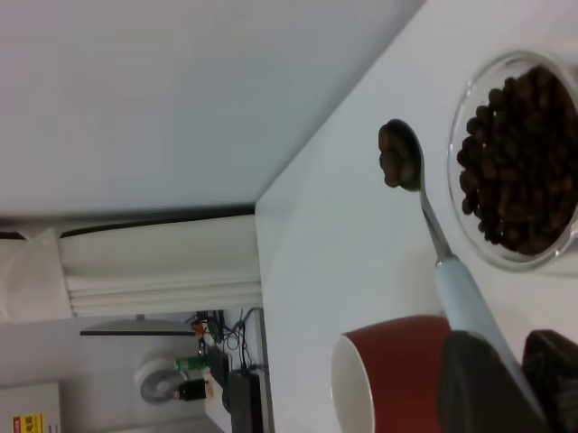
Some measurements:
Query: Farther one, point (262,39) or point (401,342)?
Result: Point (262,39).
Query: Compare the depth of point (219,397) and point (176,174). Which is farther?
Result: Point (219,397).
Query: What's the z-distance of point (124,364) from the camera, in centimetres? Round it.
Result: Approximately 267 centimetres.
Query: What depth would a depth sensor at the camera report for point (95,215), in centimetres? Round it.
Result: Approximately 96 centimetres.
Query: Has point (452,288) got more than 30 centimetres of space between it and the camera?
Result: No.
